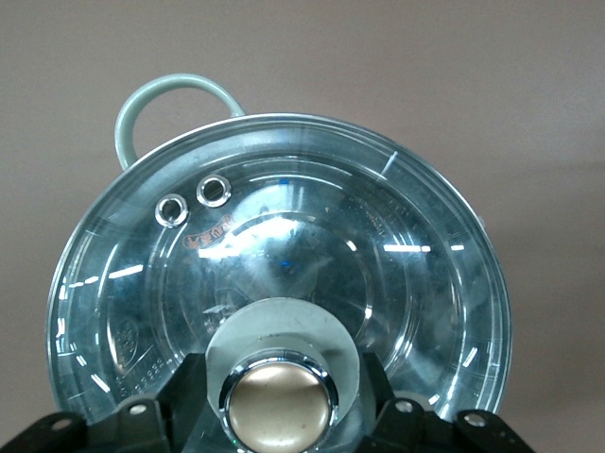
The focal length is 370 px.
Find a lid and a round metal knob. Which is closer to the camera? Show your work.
Lid: at (284, 245), depth ≈ 16.9 cm
Round metal knob: at (279, 407), depth ≈ 13.0 cm
Comparison: 13.0 < 16.9
Closer: round metal knob
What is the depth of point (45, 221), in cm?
31.2
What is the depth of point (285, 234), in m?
0.17
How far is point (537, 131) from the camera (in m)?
0.33
